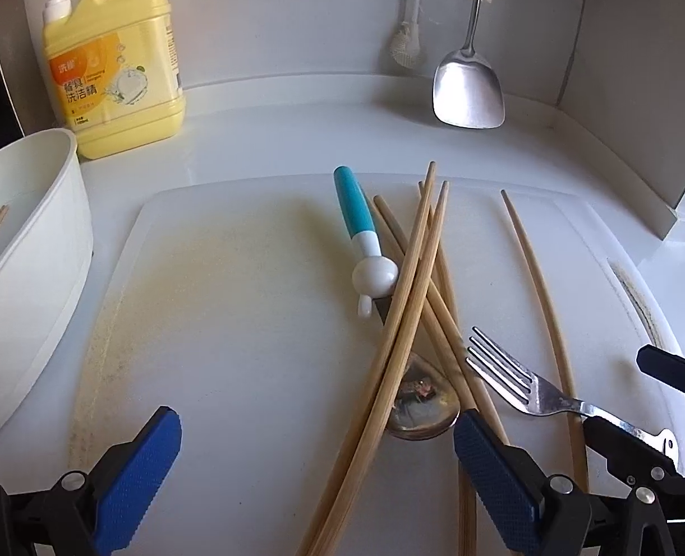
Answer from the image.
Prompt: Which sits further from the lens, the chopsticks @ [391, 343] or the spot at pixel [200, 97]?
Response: spot at pixel [200, 97]

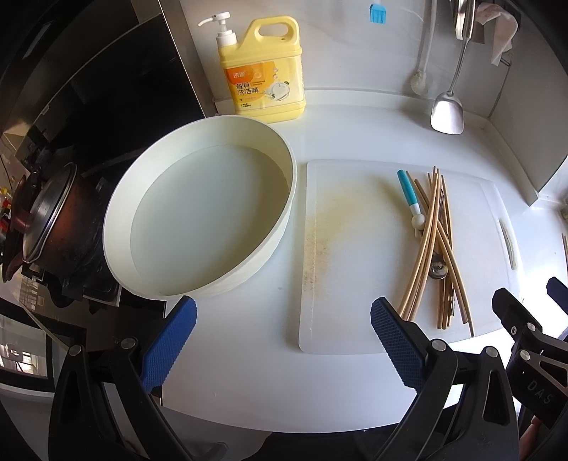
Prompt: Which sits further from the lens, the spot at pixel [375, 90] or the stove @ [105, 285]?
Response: spot at pixel [375, 90]

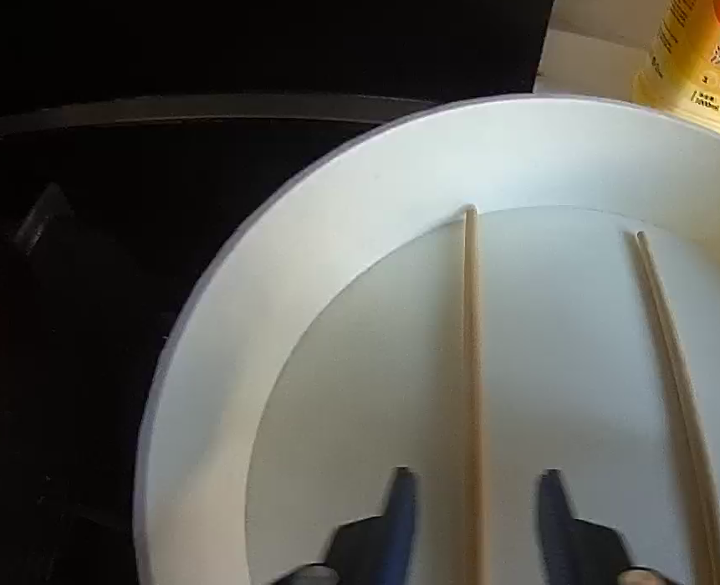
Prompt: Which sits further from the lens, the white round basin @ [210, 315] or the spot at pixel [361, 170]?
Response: spot at pixel [361, 170]

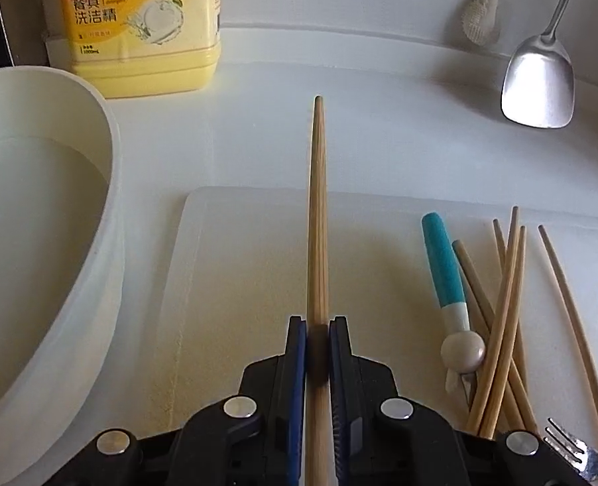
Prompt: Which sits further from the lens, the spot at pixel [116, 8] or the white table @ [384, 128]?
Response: white table @ [384, 128]

